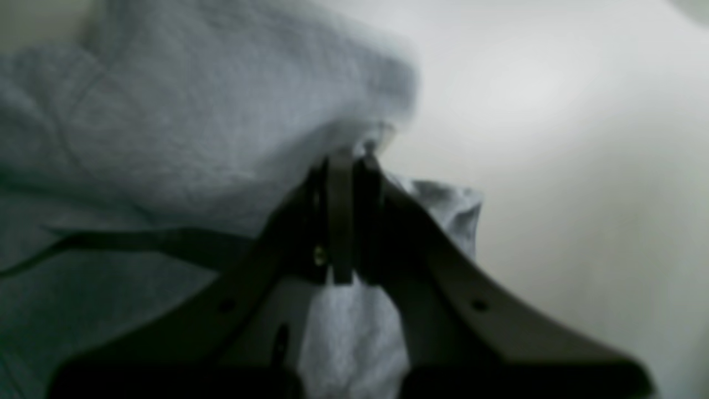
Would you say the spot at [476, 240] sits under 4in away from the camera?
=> No
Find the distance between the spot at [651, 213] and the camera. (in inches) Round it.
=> 10in
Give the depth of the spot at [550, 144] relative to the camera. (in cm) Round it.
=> 23cm
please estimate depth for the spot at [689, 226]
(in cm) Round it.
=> 28cm
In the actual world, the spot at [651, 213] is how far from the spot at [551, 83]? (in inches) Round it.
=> 6in
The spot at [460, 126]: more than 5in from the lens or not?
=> Yes
